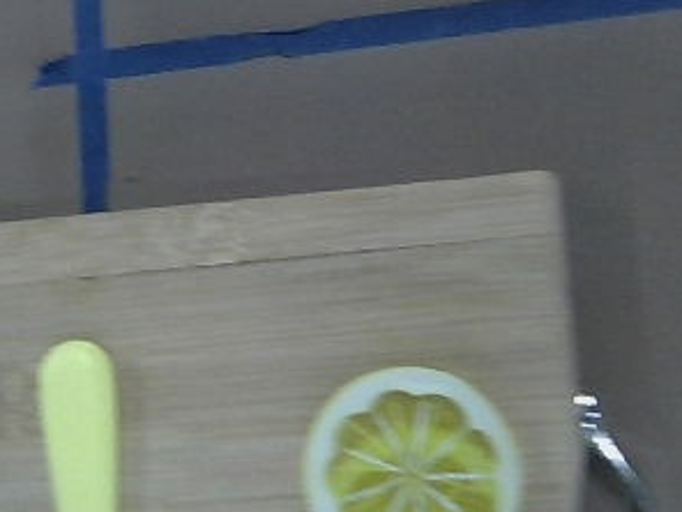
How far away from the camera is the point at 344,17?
12.80 inches

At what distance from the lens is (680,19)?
0.313 metres

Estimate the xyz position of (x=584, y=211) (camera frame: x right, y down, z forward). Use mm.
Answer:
(71, -13, 317)

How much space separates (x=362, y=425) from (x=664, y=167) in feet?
0.377

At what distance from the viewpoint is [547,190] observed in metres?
0.303

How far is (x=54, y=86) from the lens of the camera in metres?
0.337

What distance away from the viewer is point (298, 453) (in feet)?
1.014

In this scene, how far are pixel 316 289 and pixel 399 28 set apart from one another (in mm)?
84

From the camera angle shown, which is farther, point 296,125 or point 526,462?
point 296,125

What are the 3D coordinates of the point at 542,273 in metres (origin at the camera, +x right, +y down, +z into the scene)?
(0.056, 0.005, 0.301)

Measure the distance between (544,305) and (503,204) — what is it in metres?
0.030

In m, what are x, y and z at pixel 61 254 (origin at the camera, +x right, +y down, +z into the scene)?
(-0.085, 0.000, 0.320)

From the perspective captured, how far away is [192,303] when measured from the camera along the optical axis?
314 millimetres

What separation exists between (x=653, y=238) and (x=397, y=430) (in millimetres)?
93

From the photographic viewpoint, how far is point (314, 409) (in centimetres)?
30.8

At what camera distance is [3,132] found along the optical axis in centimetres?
34.0

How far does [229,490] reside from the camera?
1.023ft

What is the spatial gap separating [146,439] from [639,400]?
14.3cm

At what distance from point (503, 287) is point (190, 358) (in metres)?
0.093

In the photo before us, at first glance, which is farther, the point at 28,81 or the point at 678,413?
the point at 28,81

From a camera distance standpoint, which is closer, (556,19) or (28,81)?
(556,19)
